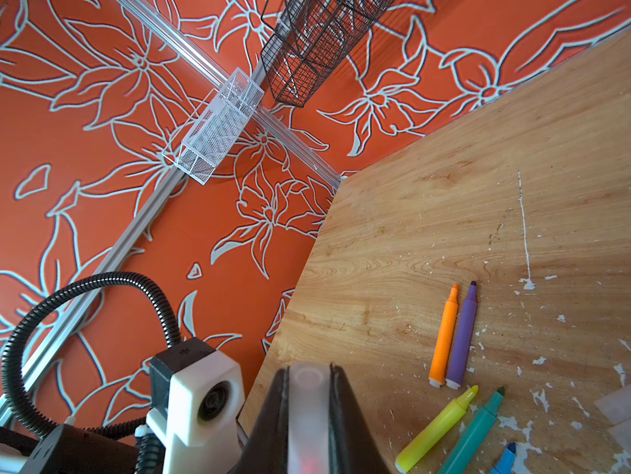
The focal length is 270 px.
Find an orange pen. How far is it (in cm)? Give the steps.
Pixel: (451, 305)
Edges: (435, 386), (454, 284)
Span in the image = sqrt((454 - 435)^2 + (386 - 284)^2) = 104 px
True span ≈ 12.4 cm
Depth = focal length * true span / span in the image = 270 * 12.4 / 104 = 32.2 cm
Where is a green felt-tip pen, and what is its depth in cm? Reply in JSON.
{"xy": [485, 418], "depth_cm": 25.6}
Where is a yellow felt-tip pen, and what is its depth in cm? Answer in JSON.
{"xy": [454, 412], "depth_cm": 28.0}
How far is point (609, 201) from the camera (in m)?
0.278
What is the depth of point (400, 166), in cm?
65.7
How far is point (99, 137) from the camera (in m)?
0.619
